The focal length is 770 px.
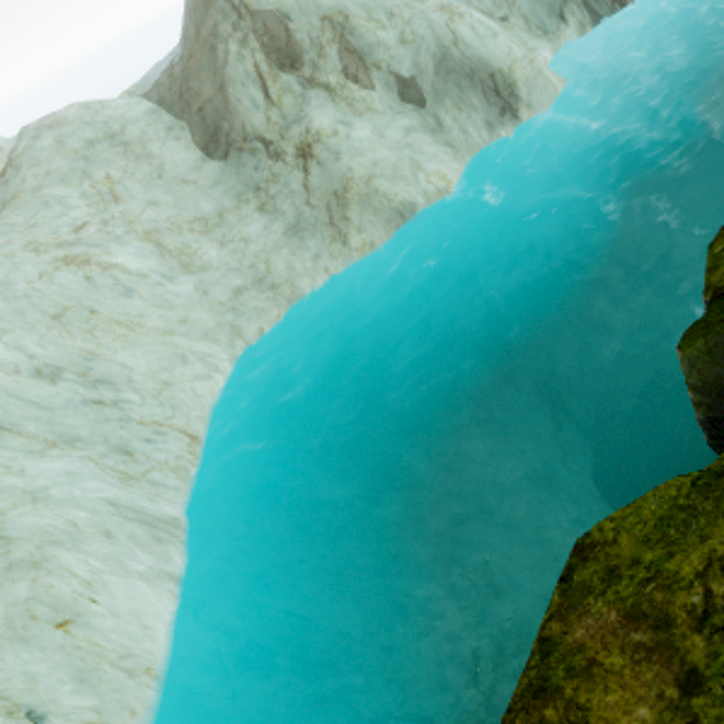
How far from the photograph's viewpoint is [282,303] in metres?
24.2

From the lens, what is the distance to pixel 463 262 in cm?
2417

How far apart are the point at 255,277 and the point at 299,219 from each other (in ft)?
7.79

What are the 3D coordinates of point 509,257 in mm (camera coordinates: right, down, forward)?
(4718, -3354, 24032)

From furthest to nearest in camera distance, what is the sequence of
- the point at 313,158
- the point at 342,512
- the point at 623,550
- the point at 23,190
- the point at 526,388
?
the point at 23,190
the point at 313,158
the point at 526,388
the point at 342,512
the point at 623,550

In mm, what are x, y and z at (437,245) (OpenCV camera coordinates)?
(2432, -3774, 24381)

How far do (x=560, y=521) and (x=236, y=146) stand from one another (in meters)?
16.5

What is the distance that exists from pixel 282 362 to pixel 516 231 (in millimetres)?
8330

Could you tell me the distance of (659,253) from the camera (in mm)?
26387

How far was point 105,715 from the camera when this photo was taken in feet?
46.9

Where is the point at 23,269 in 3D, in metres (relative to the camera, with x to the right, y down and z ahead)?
(-9.29, -2.78, 23.17)

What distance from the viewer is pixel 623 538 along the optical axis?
13.0ft

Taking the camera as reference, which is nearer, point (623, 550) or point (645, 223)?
point (623, 550)

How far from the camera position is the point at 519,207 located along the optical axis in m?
24.4

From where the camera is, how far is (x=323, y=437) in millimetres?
22489

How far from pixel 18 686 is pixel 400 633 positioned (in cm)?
734

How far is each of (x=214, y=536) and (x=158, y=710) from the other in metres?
4.32

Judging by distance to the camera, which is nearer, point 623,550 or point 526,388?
point 623,550

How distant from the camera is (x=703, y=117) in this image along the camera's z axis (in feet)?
92.6

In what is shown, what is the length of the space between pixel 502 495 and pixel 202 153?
52.9 feet

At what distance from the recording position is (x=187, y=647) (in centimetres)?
1578

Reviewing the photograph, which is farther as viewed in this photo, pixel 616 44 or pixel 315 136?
pixel 616 44

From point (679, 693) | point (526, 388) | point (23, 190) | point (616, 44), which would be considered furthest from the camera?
point (616, 44)
